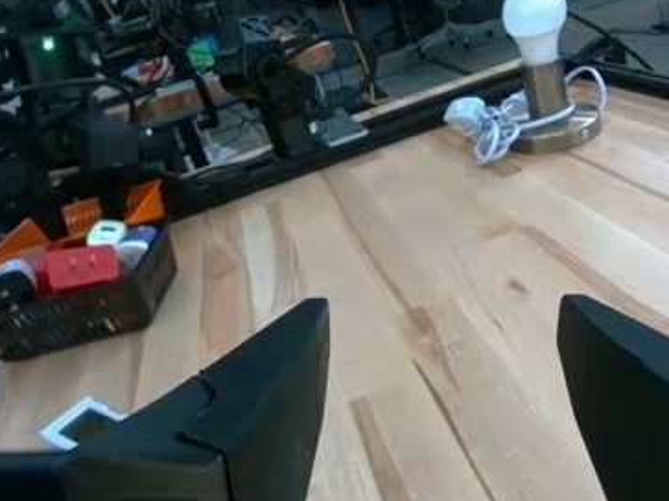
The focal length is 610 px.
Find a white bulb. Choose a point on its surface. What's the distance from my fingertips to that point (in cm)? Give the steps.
Where the fingertips would meet: at (459, 330), depth ~ 10.9 cm
White bulb: at (537, 2), depth ~ 57.3 cm
Forward = object depth - fingertip depth = 57.3 - 10.9 = 46.4 cm
Right of the fingertips ~ 12.0 cm
Down from the fingertips ~ -23.3 cm
Total distance = sqrt(forward**2 + right**2 + down**2) = sqrt(46.4**2 + 12.0**2 + (-23.3)**2) = 53.3 cm
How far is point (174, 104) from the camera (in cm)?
160.6
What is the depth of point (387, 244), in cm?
49.9
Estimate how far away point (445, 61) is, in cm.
407.4
